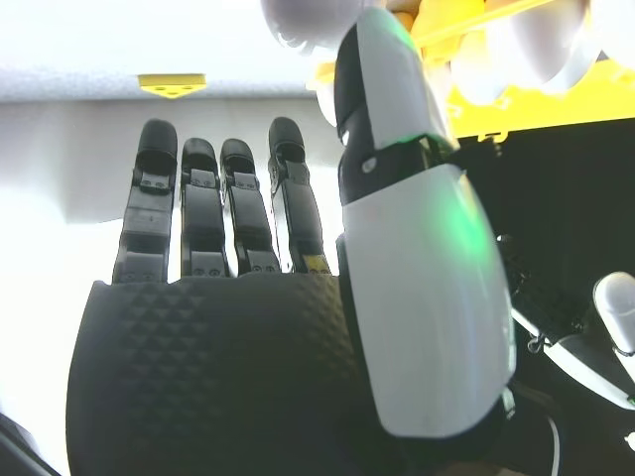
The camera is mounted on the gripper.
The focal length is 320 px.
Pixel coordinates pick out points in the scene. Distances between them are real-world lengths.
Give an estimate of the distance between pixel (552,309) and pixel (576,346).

Measured point to point, pixel (552,309) and pixel (576,346) are 3.3cm apart.

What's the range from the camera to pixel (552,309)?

From the viewpoint of this photo, pixel (552,309) is 26.2cm away.

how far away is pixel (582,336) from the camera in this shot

The depth of pixel (582,336) is 24.4cm.

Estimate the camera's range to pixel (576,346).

Looking through the camera, pixel (576,346) is about 24.2cm away.

